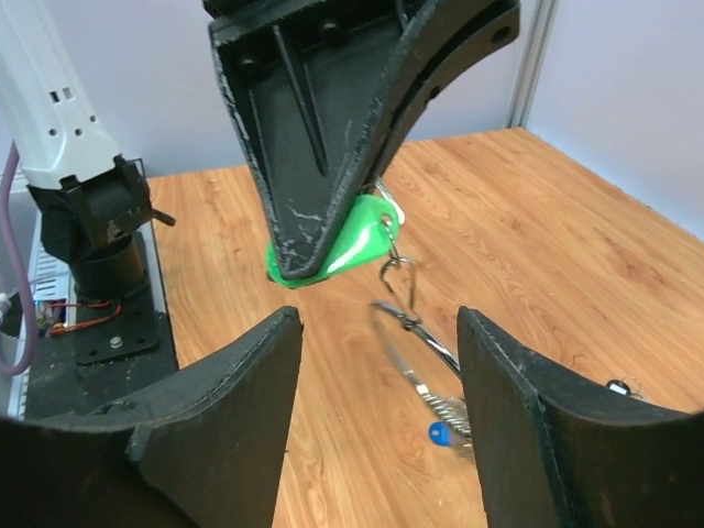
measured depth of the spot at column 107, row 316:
19.0 in
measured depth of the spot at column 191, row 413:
2.8 in
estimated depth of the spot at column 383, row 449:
15.2 in
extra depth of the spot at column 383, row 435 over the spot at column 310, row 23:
9.8 in
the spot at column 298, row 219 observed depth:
6.0 in
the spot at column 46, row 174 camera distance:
15.5 in
